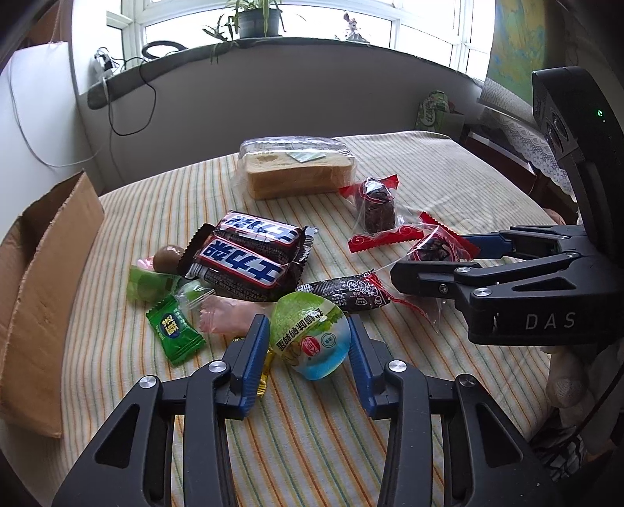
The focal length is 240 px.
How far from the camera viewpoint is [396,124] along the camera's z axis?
74.4 centimetres

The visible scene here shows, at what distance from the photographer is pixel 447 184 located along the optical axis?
0.253m

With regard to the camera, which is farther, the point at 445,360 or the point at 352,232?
the point at 352,232

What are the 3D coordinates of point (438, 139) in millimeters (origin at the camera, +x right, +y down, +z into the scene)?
(243, -222, 358)

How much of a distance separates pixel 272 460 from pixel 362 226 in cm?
17.5

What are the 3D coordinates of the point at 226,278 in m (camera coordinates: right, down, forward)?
(-0.048, 0.011, 0.137)

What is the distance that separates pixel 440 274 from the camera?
0.105 m

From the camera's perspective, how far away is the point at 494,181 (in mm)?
268

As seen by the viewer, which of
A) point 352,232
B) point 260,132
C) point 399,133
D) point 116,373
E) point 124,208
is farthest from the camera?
point 260,132

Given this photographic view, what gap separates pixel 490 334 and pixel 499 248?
0.101 meters

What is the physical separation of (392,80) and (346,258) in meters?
0.791

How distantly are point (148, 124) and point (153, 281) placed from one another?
59.3 cm

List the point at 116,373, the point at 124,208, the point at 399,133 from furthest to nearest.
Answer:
1. the point at 399,133
2. the point at 124,208
3. the point at 116,373

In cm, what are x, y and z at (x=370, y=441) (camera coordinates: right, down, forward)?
(3.1, 8.9, 9.0)

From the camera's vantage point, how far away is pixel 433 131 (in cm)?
70.5

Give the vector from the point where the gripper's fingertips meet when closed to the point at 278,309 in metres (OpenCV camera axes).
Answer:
(-0.014, -0.011, -0.016)

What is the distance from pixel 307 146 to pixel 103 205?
26.8cm

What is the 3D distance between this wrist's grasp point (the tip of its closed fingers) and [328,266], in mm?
49

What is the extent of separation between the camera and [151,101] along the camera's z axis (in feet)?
1.407

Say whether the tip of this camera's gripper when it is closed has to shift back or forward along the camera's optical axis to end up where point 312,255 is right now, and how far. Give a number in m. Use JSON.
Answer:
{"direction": "forward", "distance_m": 0.043}

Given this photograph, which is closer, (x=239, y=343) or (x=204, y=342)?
(x=239, y=343)

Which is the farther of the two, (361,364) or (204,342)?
(204,342)

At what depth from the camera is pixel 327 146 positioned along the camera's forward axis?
0.226 metres

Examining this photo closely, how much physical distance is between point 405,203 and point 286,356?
7.39 inches

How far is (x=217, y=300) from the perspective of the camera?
131 mm

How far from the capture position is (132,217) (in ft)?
0.670

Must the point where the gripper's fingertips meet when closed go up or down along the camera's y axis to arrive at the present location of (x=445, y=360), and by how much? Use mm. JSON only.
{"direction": "down", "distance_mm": 25}
